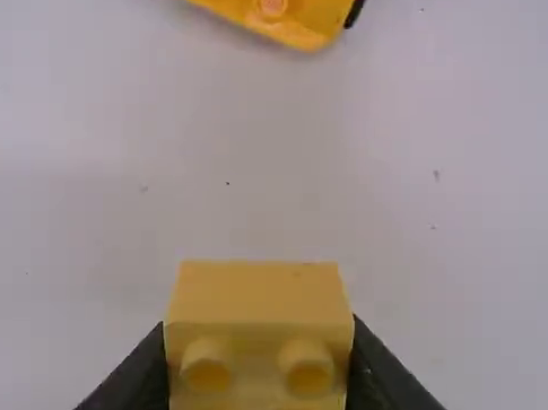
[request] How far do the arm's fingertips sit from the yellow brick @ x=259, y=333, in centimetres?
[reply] My estimate: 1.9 centimetres.
